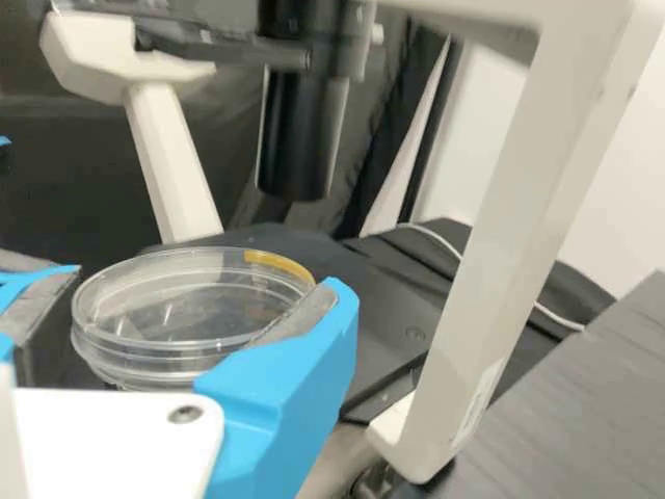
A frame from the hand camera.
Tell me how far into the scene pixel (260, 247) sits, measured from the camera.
353 mm
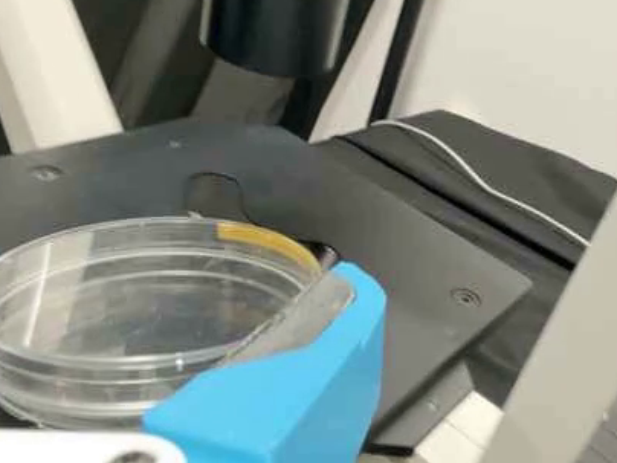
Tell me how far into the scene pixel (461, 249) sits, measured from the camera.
296 mm
